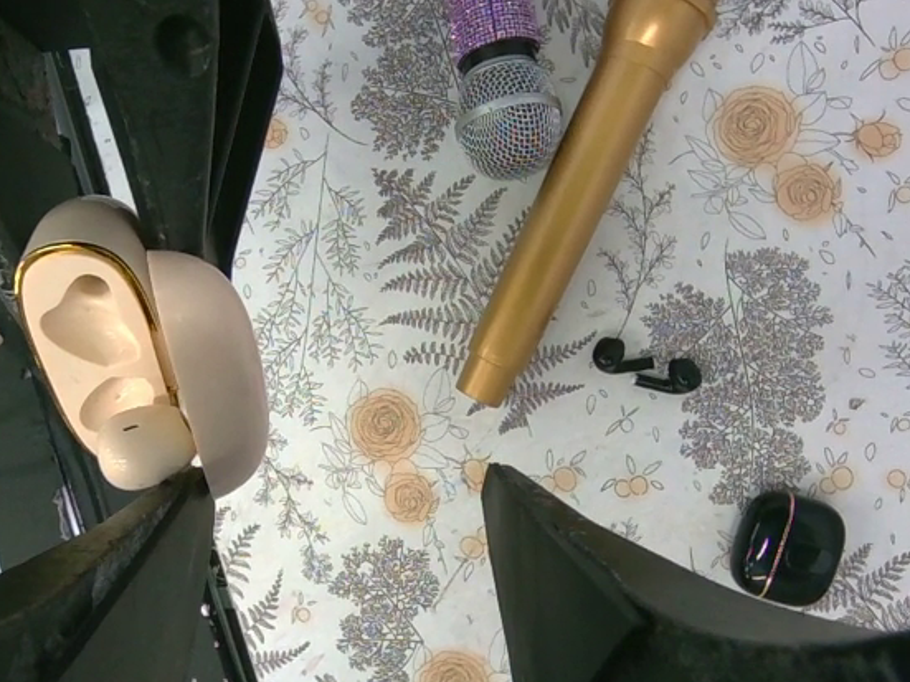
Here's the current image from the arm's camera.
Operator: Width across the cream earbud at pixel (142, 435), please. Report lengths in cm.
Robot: Looks like 1.7 cm.
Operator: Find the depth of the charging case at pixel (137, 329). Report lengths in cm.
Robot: Somewhere near 12.7 cm.
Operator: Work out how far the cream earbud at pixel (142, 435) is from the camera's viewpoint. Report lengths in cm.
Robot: 12.7 cm, roughly.
